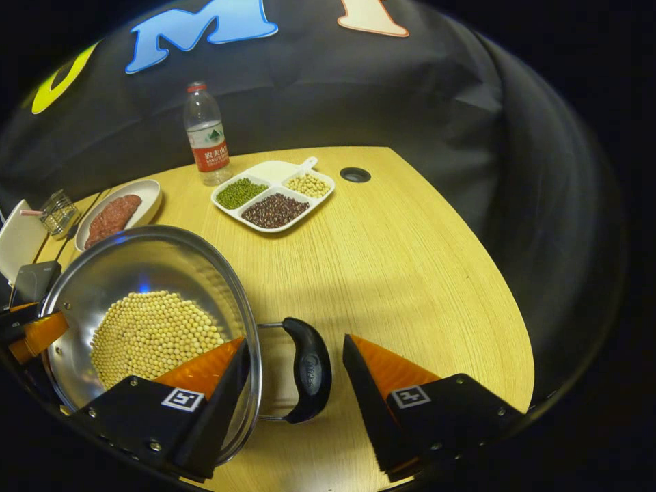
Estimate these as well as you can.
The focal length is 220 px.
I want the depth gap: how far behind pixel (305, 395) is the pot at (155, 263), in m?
0.076 m
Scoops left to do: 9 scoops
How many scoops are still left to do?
9 scoops left
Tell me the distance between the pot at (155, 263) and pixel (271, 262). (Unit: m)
0.130 m
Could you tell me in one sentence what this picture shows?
A gripper with orange-lined fingers reaches over a light table holding a metal pot of pale yellow beans, a divided white dish of beans and grains, a plate of reddish meat-like food and a plastic bottle, with a dark backdrop behind.
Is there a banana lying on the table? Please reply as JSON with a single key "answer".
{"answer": "no"}
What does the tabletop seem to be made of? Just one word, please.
Wood
